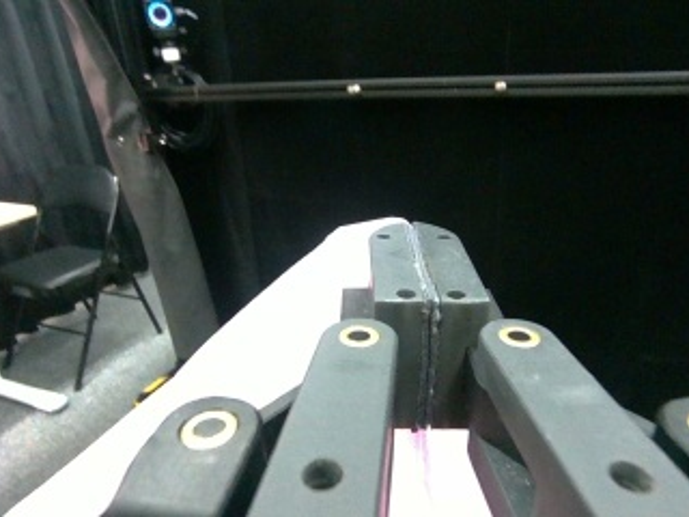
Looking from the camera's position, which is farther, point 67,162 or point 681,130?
point 67,162

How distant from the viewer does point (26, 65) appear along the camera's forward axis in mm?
2140

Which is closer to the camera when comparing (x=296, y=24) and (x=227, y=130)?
(x=296, y=24)

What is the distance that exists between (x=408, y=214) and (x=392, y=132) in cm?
20.5

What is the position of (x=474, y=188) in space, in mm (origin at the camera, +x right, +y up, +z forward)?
(302, 162, 1065)

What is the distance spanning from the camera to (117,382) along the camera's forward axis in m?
1.900

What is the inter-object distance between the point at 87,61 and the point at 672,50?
1400 mm

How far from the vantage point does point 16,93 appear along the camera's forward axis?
6.928 feet

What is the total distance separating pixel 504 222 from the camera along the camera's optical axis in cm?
106.4

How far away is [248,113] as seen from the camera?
4.239ft

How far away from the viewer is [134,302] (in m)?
2.517

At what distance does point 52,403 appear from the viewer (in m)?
1.755

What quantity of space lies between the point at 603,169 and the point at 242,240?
1.039 m

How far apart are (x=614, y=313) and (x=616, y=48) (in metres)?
0.563

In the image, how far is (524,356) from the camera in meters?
0.069

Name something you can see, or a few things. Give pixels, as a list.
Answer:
- bag [423,474]

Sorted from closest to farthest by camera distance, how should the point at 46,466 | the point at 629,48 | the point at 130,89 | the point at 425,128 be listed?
the point at 629,48 → the point at 425,128 → the point at 130,89 → the point at 46,466

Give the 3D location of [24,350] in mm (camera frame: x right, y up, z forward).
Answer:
(-1433, -411, 2174)
